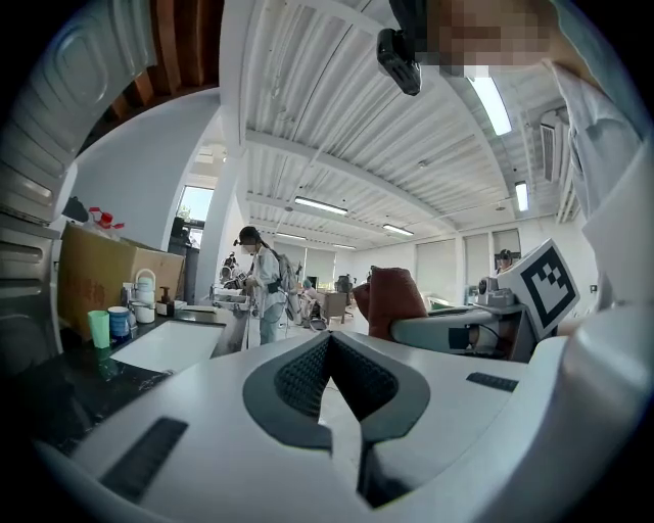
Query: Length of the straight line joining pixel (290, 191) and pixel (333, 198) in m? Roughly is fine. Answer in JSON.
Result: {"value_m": 1.0}
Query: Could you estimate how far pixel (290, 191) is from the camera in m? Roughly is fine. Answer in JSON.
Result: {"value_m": 3.4}
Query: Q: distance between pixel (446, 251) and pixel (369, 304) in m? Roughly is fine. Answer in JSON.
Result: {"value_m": 5.3}
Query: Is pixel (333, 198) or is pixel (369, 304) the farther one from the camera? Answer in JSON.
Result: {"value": "pixel (333, 198)"}
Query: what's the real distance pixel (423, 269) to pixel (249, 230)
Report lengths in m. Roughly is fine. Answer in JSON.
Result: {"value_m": 5.0}
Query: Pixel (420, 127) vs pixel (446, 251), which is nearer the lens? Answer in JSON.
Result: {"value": "pixel (420, 127)"}
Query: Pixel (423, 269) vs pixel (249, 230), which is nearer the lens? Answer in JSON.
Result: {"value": "pixel (249, 230)"}
